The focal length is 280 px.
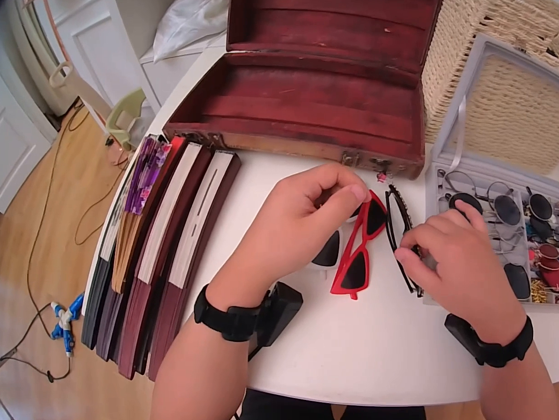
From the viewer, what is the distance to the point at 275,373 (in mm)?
290

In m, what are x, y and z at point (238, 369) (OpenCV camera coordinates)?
(-0.051, 0.157, 0.251)

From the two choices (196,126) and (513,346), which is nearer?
(513,346)

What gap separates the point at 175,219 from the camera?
35.2cm

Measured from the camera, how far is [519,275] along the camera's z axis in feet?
0.866

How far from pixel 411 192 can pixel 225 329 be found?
0.301 m

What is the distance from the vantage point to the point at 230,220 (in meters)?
0.383

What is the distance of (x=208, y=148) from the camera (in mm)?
386

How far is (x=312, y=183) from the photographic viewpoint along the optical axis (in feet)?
0.767

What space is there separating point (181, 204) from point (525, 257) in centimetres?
48.1

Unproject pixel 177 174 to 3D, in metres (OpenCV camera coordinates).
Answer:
(-0.141, -0.050, 0.363)

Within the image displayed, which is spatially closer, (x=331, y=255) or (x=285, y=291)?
(x=285, y=291)

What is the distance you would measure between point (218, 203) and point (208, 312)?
0.587 feet

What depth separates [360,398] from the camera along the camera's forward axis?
0.256m

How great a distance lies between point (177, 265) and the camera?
0.347 meters

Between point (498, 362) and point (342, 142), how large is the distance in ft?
1.010

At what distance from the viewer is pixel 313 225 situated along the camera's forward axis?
22.7cm

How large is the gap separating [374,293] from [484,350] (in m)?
0.149

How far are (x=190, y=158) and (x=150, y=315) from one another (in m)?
0.208

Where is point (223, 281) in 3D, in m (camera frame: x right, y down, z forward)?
(-0.052, 0.061, 0.243)

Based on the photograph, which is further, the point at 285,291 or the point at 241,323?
the point at 285,291
